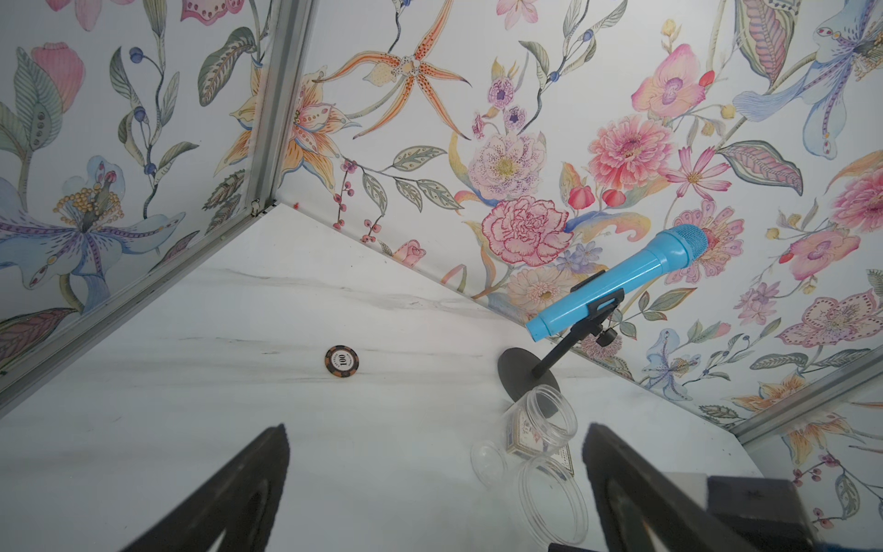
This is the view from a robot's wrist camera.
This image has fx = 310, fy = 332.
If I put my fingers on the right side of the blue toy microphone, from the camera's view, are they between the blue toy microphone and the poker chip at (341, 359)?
No
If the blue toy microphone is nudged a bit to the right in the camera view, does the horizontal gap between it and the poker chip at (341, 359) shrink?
No
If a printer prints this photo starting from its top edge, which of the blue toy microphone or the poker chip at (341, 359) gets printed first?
The blue toy microphone
